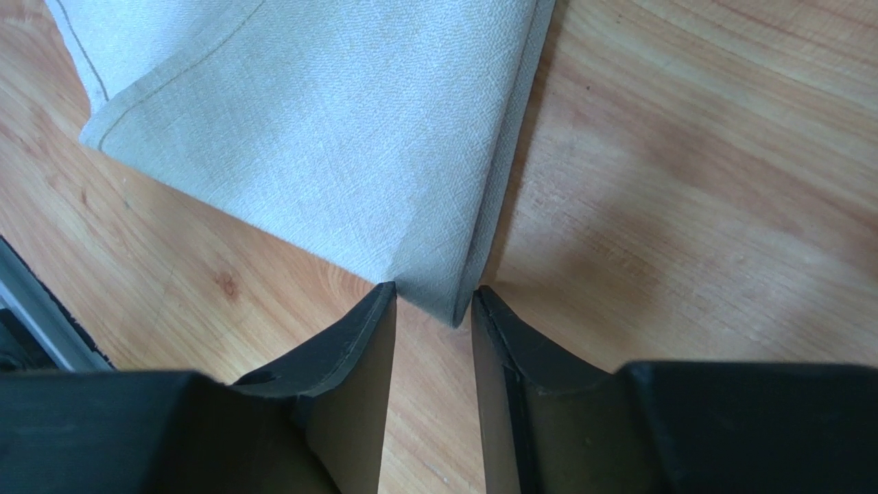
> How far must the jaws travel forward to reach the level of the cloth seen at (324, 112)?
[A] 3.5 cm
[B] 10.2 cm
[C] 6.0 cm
C
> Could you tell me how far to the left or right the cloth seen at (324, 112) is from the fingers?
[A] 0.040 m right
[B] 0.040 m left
B
